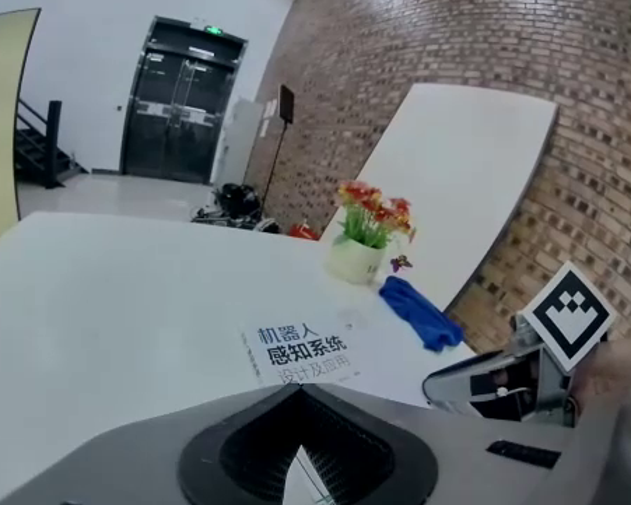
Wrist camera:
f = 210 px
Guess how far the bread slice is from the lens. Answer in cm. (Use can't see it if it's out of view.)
can't see it
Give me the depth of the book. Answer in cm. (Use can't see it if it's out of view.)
21
